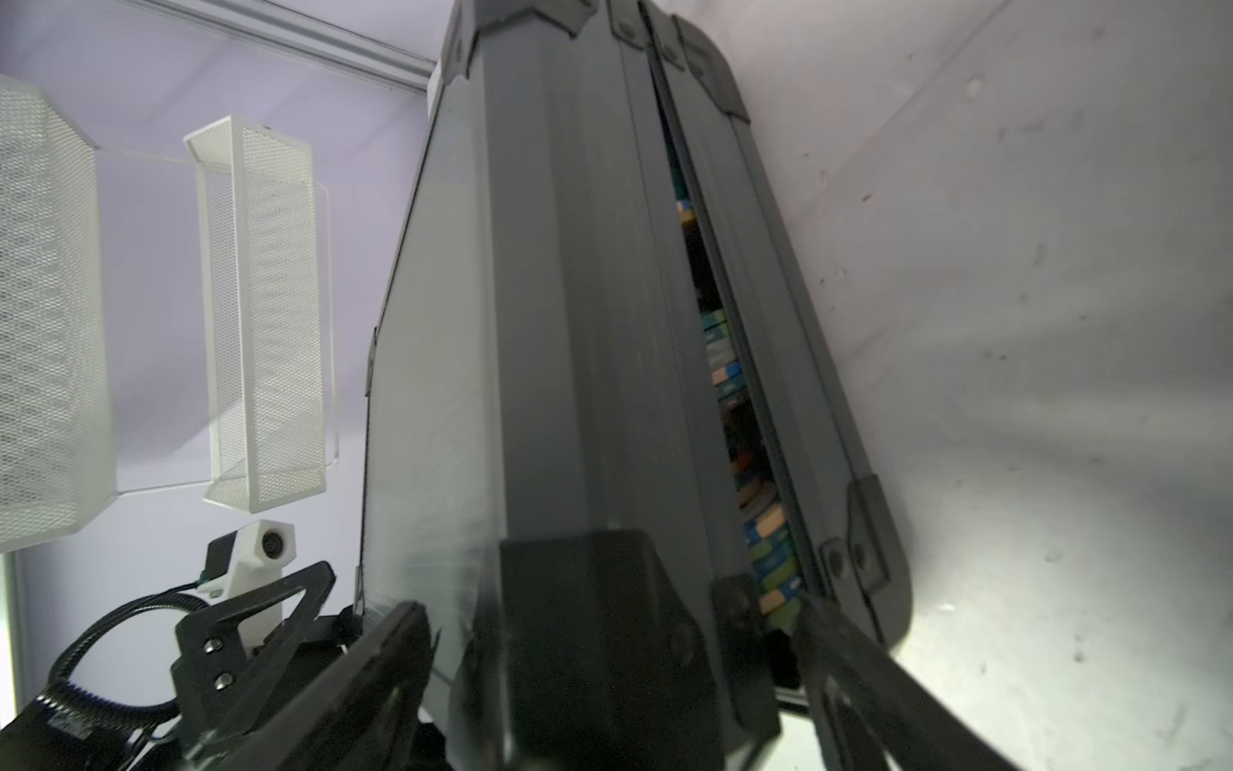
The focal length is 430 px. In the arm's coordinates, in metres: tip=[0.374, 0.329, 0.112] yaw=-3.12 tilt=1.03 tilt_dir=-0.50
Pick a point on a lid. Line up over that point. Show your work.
Lid: at (566, 334)
Spot straight below the gripper: (611, 626)
Error right in the picture ≈ -0.002 m
Error up in the picture ≈ 0.059 m
Picture right, in the arm's axes = (cos(yaw), sin(yaw)) = (cos(-3.12), sin(-3.12)) = (-1.000, -0.022)
Picture up, in the arm's axes = (-sin(yaw), cos(yaw)) = (0.022, -1.000)
Move = error right × picture right + error up × picture up = -0.002 × (-1.000, -0.022) + 0.059 × (0.022, -1.000) = (0.003, -0.059) m
Target = tip + move = (0.374, 0.329) + (0.003, -0.059) = (0.377, 0.270) m
Length of the move = √(0.003² + (-0.059)²) = 0.059 m
Lined up before moving (within 0.02 m)? 0.059 ≥ 0.02, so no
